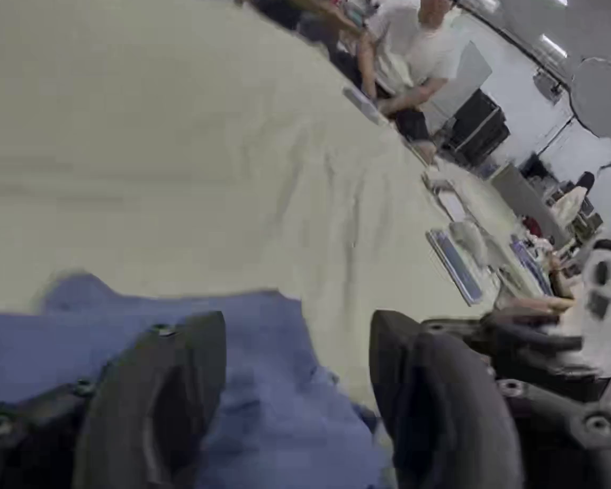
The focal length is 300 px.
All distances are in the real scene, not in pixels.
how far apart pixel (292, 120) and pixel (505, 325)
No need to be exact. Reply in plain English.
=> Roughly 405 mm in a straight line.
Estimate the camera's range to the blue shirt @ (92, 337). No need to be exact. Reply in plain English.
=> Roughly 128 mm from the viewpoint.
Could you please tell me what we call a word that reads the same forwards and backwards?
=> A palindrome.
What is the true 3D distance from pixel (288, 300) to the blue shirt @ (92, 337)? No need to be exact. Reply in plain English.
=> Looks like 144 mm.
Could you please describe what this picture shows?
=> A tilted, slightly blurry view past two dark gripper fingers shows a crumpled blue cloth on a pale covering, with people and assorted items in the background.
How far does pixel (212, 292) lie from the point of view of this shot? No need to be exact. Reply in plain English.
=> It's about 203 mm away.
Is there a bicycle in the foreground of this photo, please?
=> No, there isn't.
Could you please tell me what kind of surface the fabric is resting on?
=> It is resting on a surface with a pale, slightly wrinkled cream covering.
